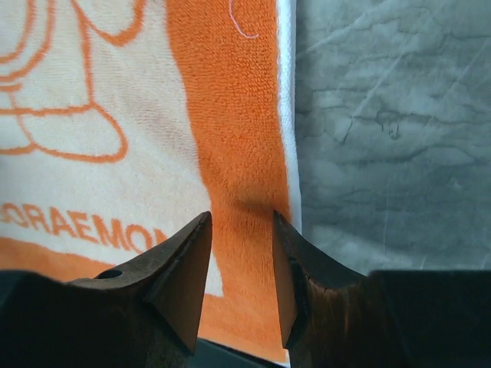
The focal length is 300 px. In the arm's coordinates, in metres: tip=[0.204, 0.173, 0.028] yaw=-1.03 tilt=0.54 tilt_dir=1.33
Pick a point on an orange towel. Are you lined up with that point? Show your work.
Orange towel: at (146, 110)
Where the gripper would land: (250, 207)
Gap right in the picture ≈ -0.056 m
Gap up in the picture ≈ 0.046 m
Picture right, in the arm's axes = (cos(yaw), sin(yaw)) = (cos(-1.03), sin(-1.03)) = (0.515, -0.857)
Picture up, in the arm's axes = (-sin(yaw), cos(yaw)) = (0.857, 0.515)
Move = gap right · picture right + gap up · picture up = -0.056 · (0.515, -0.857) + 0.046 · (0.857, 0.515) = (0.011, 0.072) m
New position = tip + move = (0.204, 0.173) + (0.011, 0.072) = (0.215, 0.245) m
Length of the move = √(0.011² + 0.072²) = 0.073 m
Lined up (within 0.02 m)? 0.073 ≥ 0.02, so no
